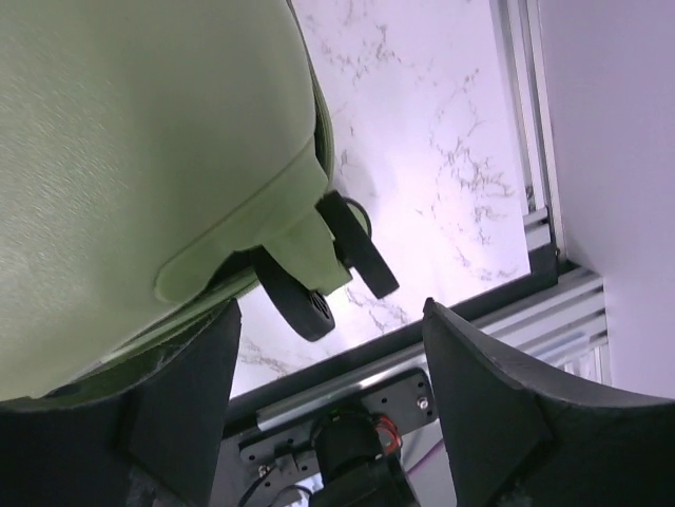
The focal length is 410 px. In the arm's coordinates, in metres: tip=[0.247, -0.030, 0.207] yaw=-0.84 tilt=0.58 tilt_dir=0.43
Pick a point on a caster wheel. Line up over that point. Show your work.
Caster wheel: at (354, 247)
Spot straight below the gripper: (321, 291)
Offset right in the image ≈ 0.015 m
Offset up in the image ≈ 0.017 m
Image right, in the arm's axes = (cos(yaw), sin(yaw)) = (cos(-0.84), sin(-0.84)) = (0.667, -0.745)
Image up, in the arm's axes = (-sin(yaw), cos(yaw)) = (0.745, 0.667)
Move = offset right · image right + offset up · image up = 0.015 · (0.667, -0.745) + 0.017 · (0.745, 0.667) = (0.023, 0.000) m
Target = tip + move = (0.247, -0.030) + (0.023, 0.000) = (0.270, -0.030) m
Distance to move = √(0.023² + 0.000²) = 0.023 m
Lined up already (within 0.02 m)? 0.023 ≥ 0.02, so no
